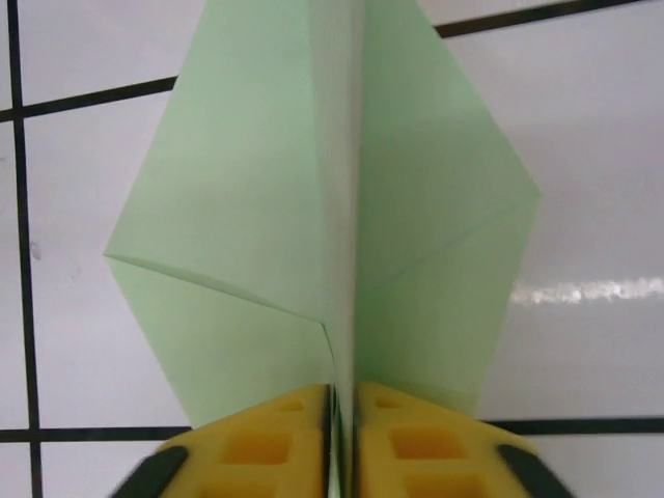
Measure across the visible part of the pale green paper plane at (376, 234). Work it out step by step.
Physical size: about 10.6 cm
Edge pixels: (143, 164), (515, 276)
Size in the image = sqrt((515 - 143)^2 + (276 - 164)^2) = 388 px
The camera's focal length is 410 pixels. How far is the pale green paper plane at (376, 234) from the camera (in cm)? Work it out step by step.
Depth = focal length * physical size / size in the image = 410 * 10.6 / 388 = 11.2 cm
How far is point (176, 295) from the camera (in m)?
0.12
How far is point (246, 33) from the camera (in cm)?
11.3
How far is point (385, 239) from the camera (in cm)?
10.3
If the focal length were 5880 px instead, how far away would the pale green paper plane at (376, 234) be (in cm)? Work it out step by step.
Depth = focal length * physical size / size in the image = 5880 * 10.6 / 388 = 160.6 cm
